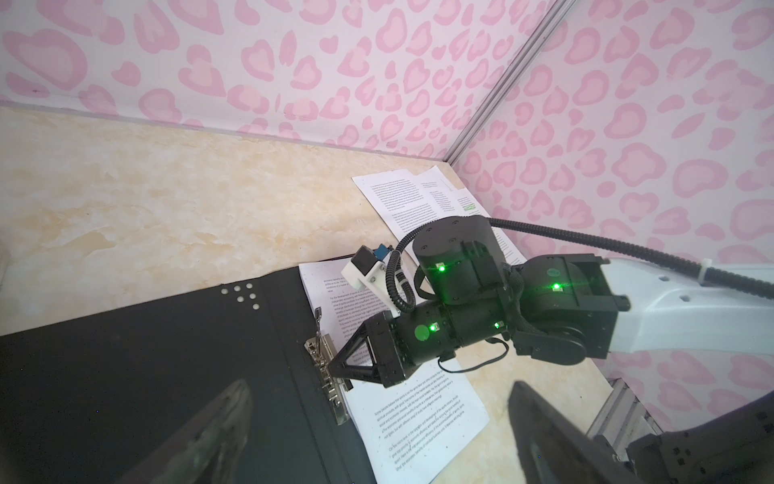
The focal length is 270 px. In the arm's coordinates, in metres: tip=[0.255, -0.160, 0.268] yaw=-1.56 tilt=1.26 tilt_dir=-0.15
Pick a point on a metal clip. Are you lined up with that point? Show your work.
Metal clip: at (325, 368)
Going straight down, the gripper lands at: (256, 474)
Offset right in the image ≈ 0.054 m
Offset up in the image ≈ 0.099 m
Image right, in the arm's axes = (cos(yaw), sin(yaw)) = (cos(-1.56), sin(-1.56)) = (0.011, -1.000)
Image up, in the arm's axes = (-sin(yaw), cos(yaw)) = (1.000, 0.011)
Move = offset right × image right + offset up × image up = 0.054 × (0.011, -1.000) + 0.099 × (1.000, 0.011) = (0.100, -0.053) m
Goal = tip + move = (0.255, -0.160) + (0.100, -0.053) = (0.355, -0.213) m
Length of the move = √(0.100² + (-0.053)²) = 0.113 m
Lined up (within 0.02 m)? 0.113 ≥ 0.02, so no
